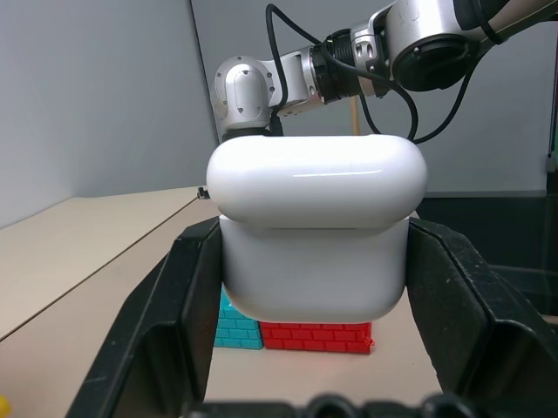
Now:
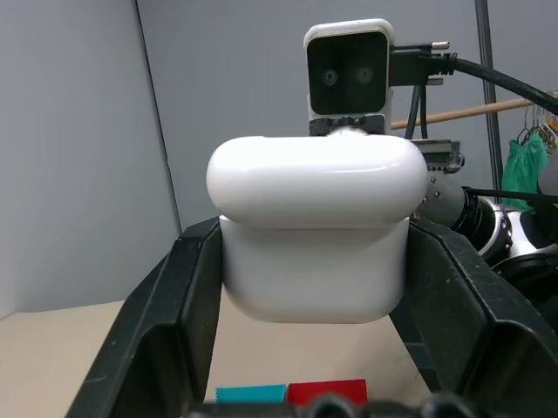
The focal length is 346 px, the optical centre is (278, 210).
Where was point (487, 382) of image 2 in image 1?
on the gripper
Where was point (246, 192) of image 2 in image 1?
moved
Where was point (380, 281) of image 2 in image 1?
moved
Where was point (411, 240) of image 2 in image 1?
on the gripper
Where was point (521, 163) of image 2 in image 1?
out of view
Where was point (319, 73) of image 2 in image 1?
out of view
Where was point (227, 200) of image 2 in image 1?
moved
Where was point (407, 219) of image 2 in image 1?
on the gripper
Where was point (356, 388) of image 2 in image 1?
hidden
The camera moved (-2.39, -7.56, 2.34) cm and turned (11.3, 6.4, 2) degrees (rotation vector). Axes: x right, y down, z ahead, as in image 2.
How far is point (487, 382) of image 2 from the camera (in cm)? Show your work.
Match in image 1: it moves with the camera, so can't triangulate
Estimated depth: about 6.3 cm
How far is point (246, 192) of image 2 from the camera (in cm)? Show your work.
Match in image 1: it moved, so can't triangulate
Estimated depth: about 7.7 cm
